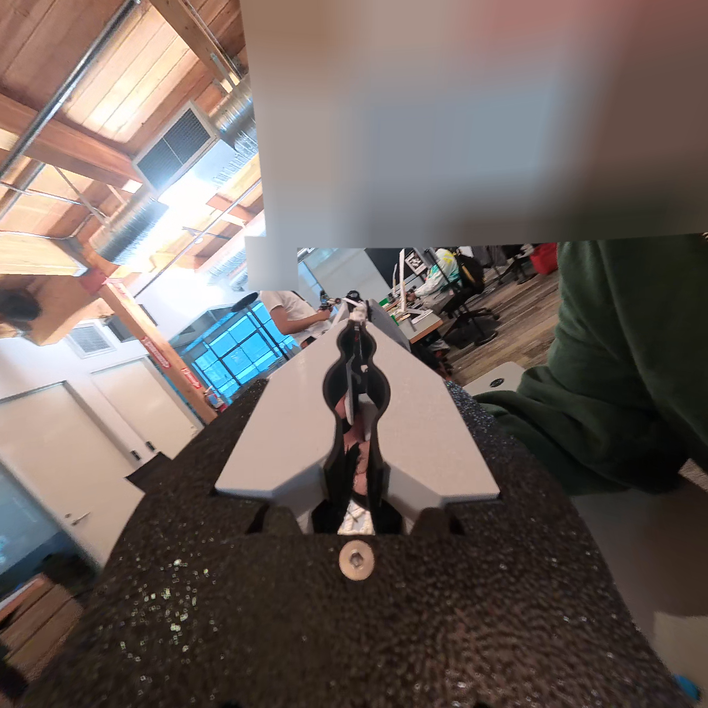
Prompt: Using depth, how far is the green jacket sleeve located at (613, 383) from the grey table located at (632, 555) in m?
Response: The distance separating the green jacket sleeve located at (613, 383) and the grey table located at (632, 555) is roughly 0.16m.

Prompt: Could you work out the distance between pixel (227, 160) and pixel (300, 319) in m?
Response: Pixel (227, 160) and pixel (300, 319) are 1.48m apart.

Prompt: The green jacket sleeve located at (613, 383) nearer to the lens than pixel (102, 162)? Return a boolean.
Response: true

Prompt: Seen from the camera, which is farther off, the grey table located at (632, 555) or pixel (300, 319)?
Response: Looking at the grey table located at (632, 555) and pixel (300, 319), the one further back is pixel (300, 319).

Prompt: Next: pixel (274, 454) or pixel (227, 160), which is closer to the camera?
Response: Between pixel (227, 160) and pixel (274, 454), the nearer to the camera turns out to be pixel (274, 454).

Prompt: Tell me if pixel (9, 627) is nearer to the camera than 1m. Return a boolean.
Response: false

Prompt: Pixel (103, 137) or pixel (146, 266): which one is nearer the camera?
Response: Depth-wise, of pixel (103, 137) and pixel (146, 266), the nearer is pixel (103, 137).

